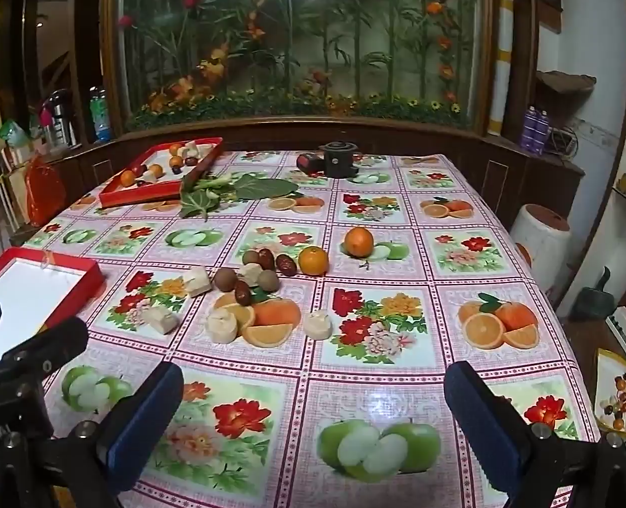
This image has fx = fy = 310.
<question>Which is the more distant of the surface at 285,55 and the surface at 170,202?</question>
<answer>The surface at 285,55.</answer>
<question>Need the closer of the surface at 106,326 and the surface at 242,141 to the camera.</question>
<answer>The surface at 106,326.</answer>
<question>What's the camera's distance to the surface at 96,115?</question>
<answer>About 118.4 centimeters.</answer>
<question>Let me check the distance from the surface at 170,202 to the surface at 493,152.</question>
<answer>About 133.8 centimeters.</answer>
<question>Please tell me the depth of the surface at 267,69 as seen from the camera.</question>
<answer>About 121.6 centimeters.</answer>
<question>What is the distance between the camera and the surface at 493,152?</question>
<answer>About 119.7 centimeters.</answer>
